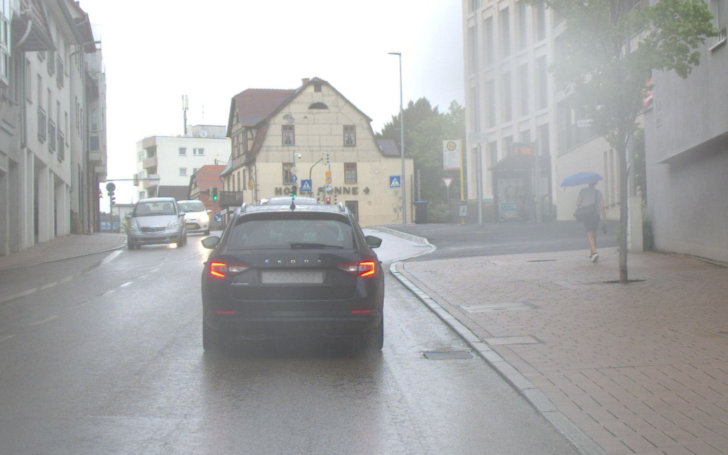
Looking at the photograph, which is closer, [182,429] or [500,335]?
[182,429]

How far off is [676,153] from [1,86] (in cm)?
1742

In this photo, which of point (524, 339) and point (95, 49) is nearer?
point (524, 339)

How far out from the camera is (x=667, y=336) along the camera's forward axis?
16.8m

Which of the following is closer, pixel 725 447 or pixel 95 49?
pixel 725 447

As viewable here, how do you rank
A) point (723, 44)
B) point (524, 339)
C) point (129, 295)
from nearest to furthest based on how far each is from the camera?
point (524, 339)
point (129, 295)
point (723, 44)

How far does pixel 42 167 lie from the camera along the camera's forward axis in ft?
169

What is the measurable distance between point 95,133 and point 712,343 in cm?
5774

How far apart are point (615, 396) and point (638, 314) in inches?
283

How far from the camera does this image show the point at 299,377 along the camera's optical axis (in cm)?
1412

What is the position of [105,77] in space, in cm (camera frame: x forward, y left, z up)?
(7580, 1207, 699)

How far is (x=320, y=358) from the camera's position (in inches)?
593

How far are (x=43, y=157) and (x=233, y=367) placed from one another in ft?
126

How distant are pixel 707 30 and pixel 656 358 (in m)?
10.6

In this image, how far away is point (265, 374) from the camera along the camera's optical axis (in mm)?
14615

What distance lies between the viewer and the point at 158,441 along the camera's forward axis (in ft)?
33.7

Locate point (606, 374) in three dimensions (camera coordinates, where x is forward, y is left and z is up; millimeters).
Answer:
(13486, -1999, -1206)

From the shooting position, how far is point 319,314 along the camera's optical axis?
1476 centimetres

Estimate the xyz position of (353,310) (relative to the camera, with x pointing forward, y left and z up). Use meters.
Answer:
(14.74, 0.09, -0.75)

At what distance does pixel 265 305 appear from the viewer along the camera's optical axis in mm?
14779

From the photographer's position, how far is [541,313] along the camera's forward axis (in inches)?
793

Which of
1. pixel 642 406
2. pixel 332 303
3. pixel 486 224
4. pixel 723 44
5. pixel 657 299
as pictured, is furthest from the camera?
pixel 486 224

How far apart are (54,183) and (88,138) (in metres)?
10.9
